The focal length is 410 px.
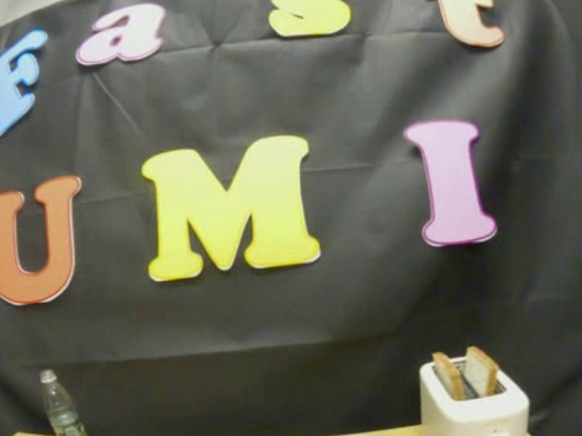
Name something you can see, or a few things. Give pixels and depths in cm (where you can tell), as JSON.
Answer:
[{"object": "white toaster", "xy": [472, 418], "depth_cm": 39.1}, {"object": "water bottle", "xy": [63, 418]}]

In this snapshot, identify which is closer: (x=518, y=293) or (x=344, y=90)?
(x=518, y=293)

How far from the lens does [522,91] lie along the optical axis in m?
0.838

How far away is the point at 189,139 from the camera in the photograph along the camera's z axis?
847 mm

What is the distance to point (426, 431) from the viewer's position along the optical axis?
0.522 m

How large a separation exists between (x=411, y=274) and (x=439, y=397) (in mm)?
342

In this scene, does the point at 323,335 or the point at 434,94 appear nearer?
the point at 323,335

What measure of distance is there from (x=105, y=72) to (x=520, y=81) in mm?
1025

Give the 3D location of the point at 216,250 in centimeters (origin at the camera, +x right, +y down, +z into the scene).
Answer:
(-15.4, 7.2, 80.4)

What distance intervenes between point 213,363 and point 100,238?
15.48 inches

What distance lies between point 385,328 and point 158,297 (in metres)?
0.479

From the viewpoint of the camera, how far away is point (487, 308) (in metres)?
0.767

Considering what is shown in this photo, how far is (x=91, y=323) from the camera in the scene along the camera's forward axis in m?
0.755

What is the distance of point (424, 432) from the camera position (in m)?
0.534

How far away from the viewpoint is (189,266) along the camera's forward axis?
31.31 inches

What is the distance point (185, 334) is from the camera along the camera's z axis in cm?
76.1

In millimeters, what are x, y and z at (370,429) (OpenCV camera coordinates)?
(165, 517, 728)

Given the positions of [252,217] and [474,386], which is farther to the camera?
[252,217]
